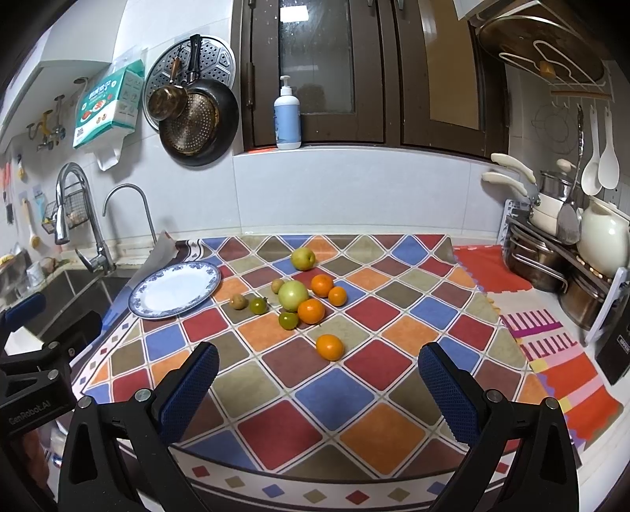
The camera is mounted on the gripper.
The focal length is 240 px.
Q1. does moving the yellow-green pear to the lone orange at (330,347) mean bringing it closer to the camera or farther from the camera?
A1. closer

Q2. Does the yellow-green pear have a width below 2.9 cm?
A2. no

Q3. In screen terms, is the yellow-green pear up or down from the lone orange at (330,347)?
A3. up

